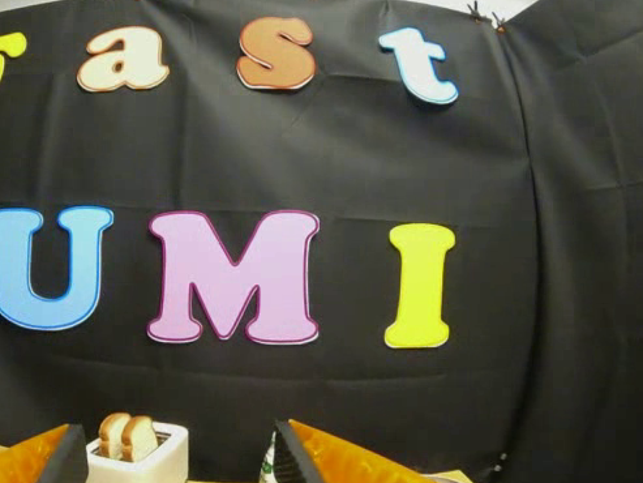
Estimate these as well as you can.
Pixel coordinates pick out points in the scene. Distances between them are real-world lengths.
d(the spot at pixel x=149, y=129, the spot at pixel x=361, y=183): 0.529m
the spot at pixel x=461, y=464 depth: 0.923m
straight-line distance the spot at pixel x=124, y=205 to the spot at pixel x=434, y=239: 0.742m
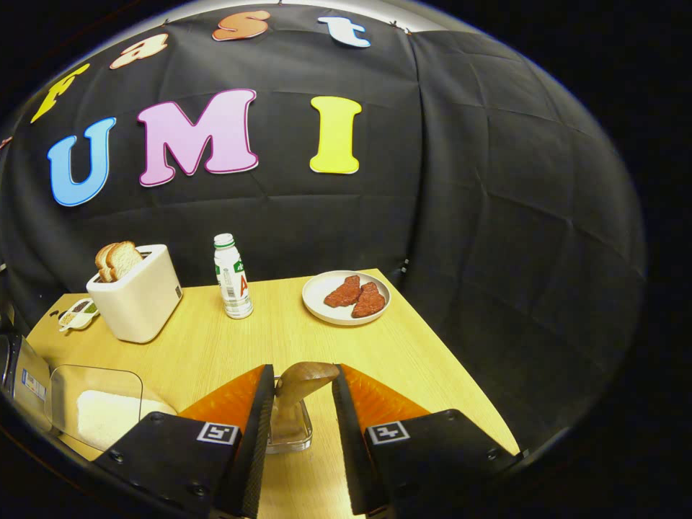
d(the spot at pixel x=331, y=290, the spot at pixel x=362, y=140): 0.565m
the spot at pixel x=122, y=160 depth: 0.367m
straight-line distance the spot at pixel x=465, y=247 to the spot at pixel x=182, y=153: 1.015m
